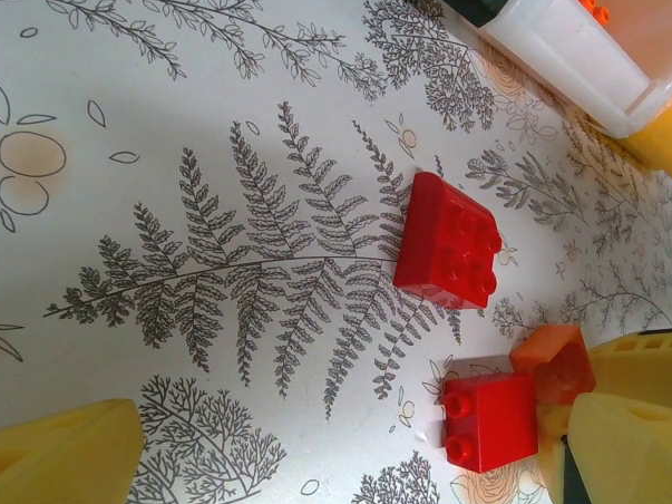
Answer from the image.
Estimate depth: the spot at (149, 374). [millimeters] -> 111 mm.
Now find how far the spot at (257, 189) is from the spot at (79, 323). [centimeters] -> 6.0 cm.
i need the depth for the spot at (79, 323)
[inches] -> 4.1 in.
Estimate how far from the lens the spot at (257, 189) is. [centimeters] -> 13.4 cm.
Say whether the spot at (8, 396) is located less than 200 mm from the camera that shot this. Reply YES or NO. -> YES.
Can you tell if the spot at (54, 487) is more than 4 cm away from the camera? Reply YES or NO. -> YES.
